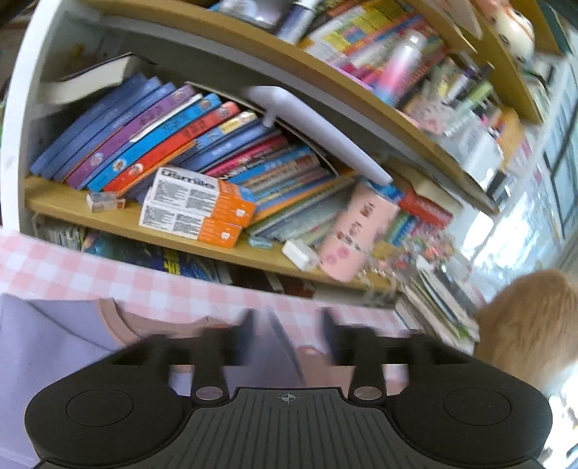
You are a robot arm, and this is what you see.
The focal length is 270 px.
> What's the range from the camera to the point at x=299, y=346 (meters)?
about 0.343 m
> Is it the point at x=264, y=229 or the point at x=460, y=357 that's closer to the camera?
the point at x=460, y=357
> How far off is the point at x=175, y=78 from whoever took this picture (meters)?
about 0.340 m
> Range to the point at x=453, y=94 (meters)?
about 0.327 m
> how far the point at x=264, y=229 from the point at x=268, y=179
I need it in meters.
about 0.086 m
> Under 0.8 m from the camera, the point at x=278, y=200?
yes
> Distance of the point at x=299, y=346 relative to the point at x=278, y=200 (meters)?
about 0.224 m
> Estimate how far from the lens the point at x=268, y=179 is. I need it in meters.
about 0.404 m
